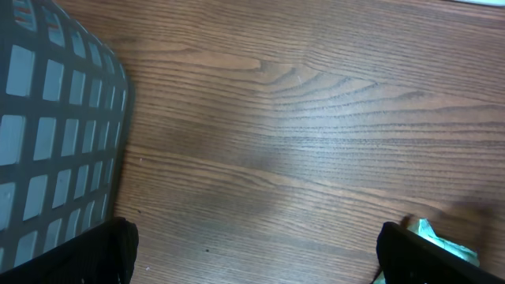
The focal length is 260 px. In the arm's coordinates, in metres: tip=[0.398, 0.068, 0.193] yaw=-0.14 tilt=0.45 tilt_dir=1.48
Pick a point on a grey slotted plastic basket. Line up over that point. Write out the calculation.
Grey slotted plastic basket: pixel (67, 93)
Going straight down, the gripper lands at: (256, 171)
Gap right in the image ≈ -0.123 m
Gap up in the image ≈ 0.064 m
Image right, in the arm's axes = (cos(yaw), sin(yaw)) = (cos(-0.14), sin(-0.14)) = (0.990, -0.140)
Image up, in the arm's axes = (-sin(yaw), cos(yaw)) = (0.140, 0.990)
Move = gap right × image right + gap up × image up = -0.123 × (0.990, -0.140) + 0.064 × (0.140, 0.990) = (-0.113, 0.081) m
Goal = tip + move = (0.398, 0.068) + (-0.113, 0.081) = (0.285, 0.149) m
Distance to move = √((-0.113)² + 0.081²) = 0.139 m
Lined up already (within 0.02 m)? 0.139 ≥ 0.02, so no
